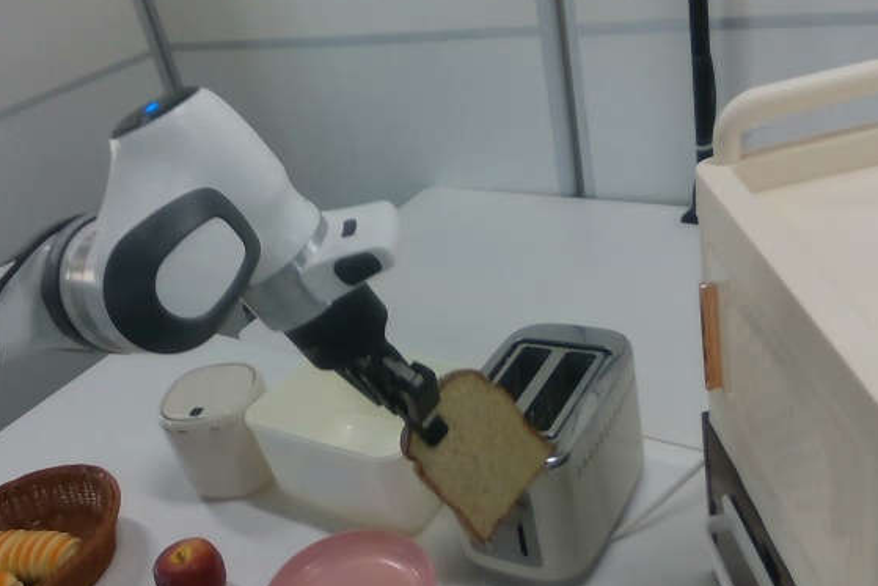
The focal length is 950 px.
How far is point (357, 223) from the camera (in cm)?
68.8
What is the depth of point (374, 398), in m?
0.791
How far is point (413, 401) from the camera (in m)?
0.735
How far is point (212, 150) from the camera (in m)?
0.620
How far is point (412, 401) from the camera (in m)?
0.737
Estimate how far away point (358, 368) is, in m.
0.770
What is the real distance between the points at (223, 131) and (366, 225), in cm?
12.0
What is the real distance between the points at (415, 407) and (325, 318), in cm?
10.3
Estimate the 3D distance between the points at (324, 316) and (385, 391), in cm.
9.0
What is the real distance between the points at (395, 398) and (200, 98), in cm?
28.1
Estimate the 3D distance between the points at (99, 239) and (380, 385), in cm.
25.4
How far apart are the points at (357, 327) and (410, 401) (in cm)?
7.3
